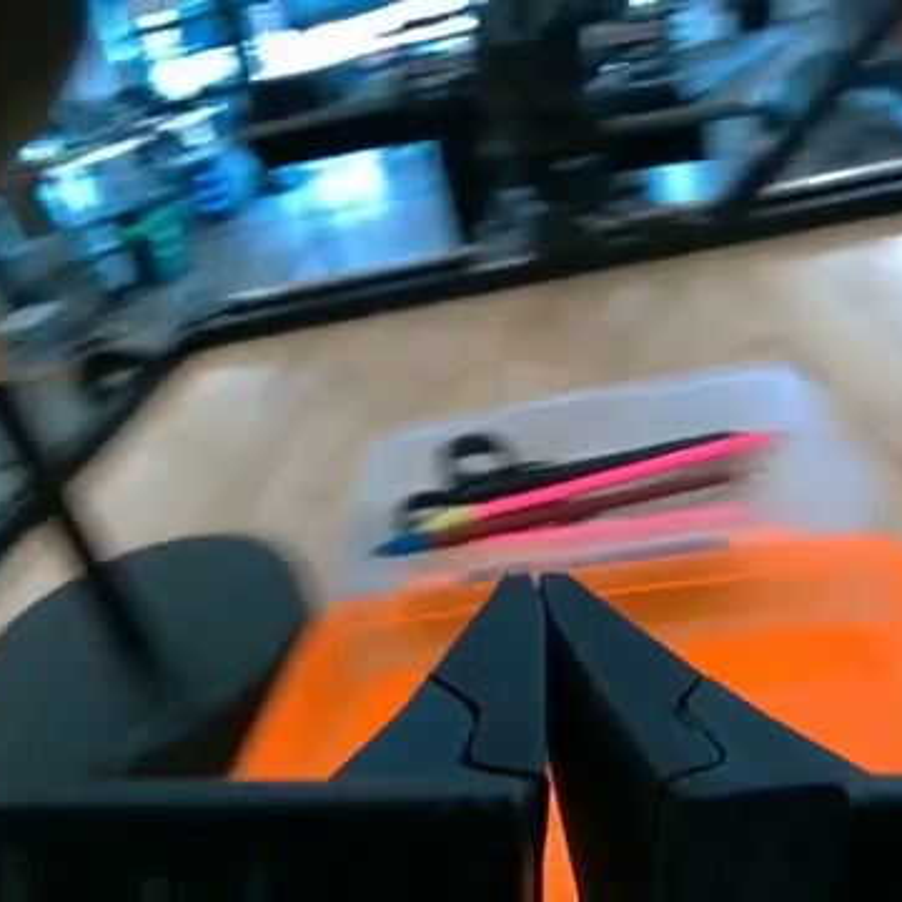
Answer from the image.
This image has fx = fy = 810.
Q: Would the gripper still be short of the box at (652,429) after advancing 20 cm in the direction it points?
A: Yes
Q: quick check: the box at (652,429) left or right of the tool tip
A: It's right for the box at (652,429).
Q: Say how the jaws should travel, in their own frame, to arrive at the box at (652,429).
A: Move 8.4 cm right, 6.5 cm down and 27.8 cm forward.
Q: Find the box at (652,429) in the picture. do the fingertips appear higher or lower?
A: The fingertips are lower in the picture.
